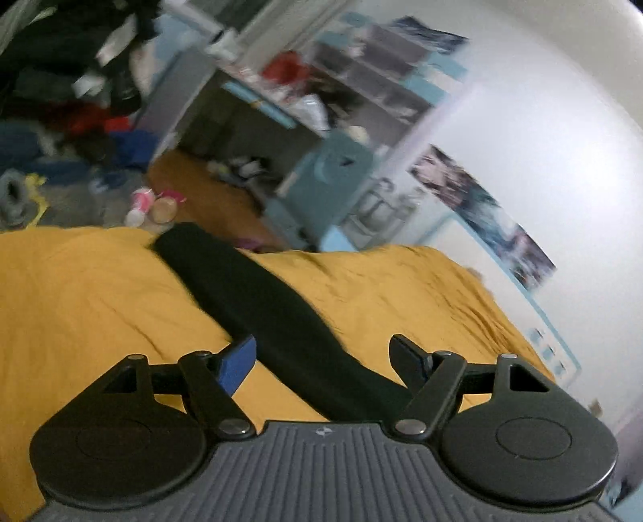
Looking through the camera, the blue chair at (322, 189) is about 1.13 m away.
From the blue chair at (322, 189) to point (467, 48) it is 2.02 m.
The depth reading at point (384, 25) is 1.89 m.
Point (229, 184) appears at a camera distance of 2.06 m.
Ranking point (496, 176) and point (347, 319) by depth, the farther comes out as point (496, 176).
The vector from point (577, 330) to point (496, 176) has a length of 1.28 m.
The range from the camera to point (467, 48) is 1.75 m.
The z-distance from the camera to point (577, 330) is 1.54 m.
